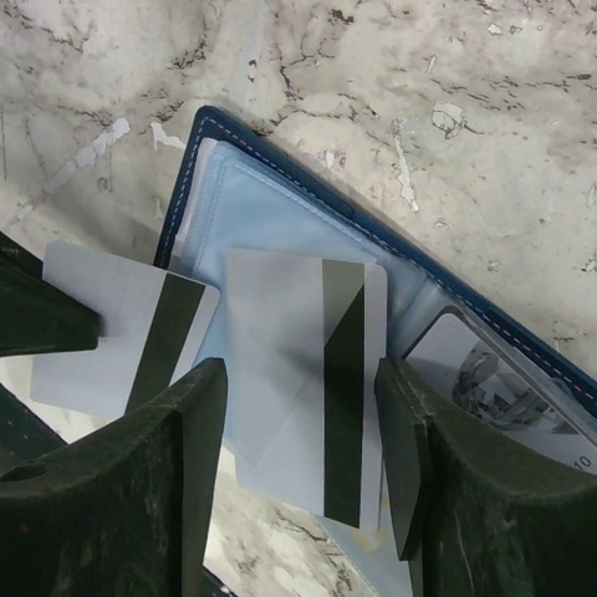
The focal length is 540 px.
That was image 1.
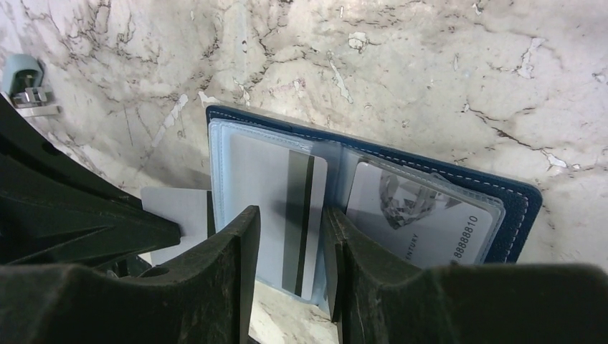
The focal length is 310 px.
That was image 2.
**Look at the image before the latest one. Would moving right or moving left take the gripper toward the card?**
left

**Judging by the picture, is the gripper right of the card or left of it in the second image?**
left

